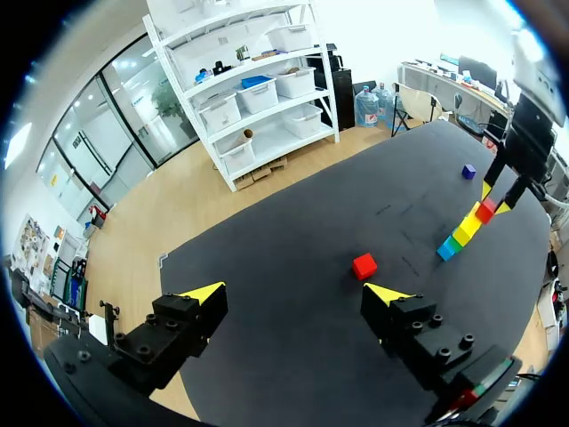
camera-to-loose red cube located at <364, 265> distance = 27 centimetres.
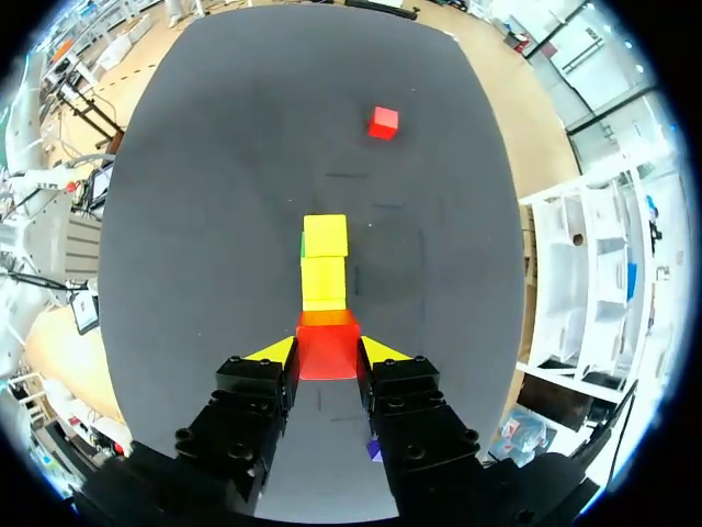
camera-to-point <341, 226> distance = 17 centimetres.
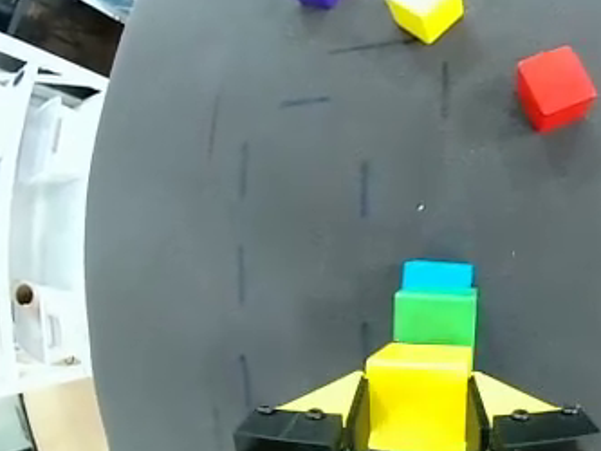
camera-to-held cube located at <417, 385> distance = 10 centimetres.
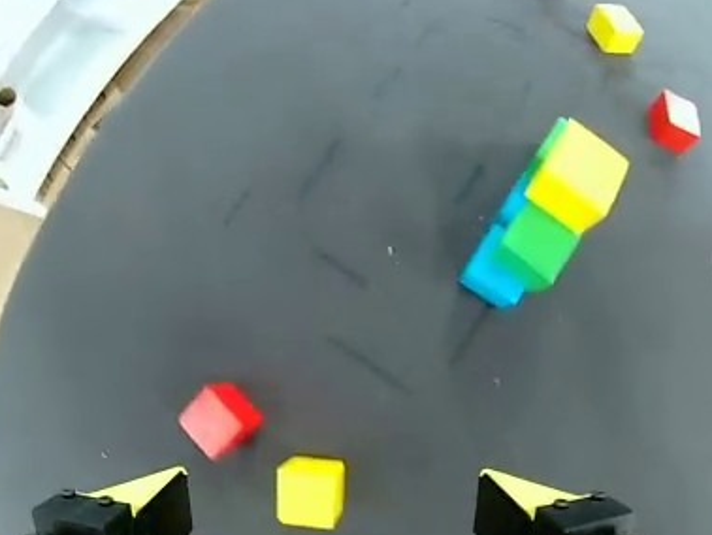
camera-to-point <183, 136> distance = 27 centimetres.
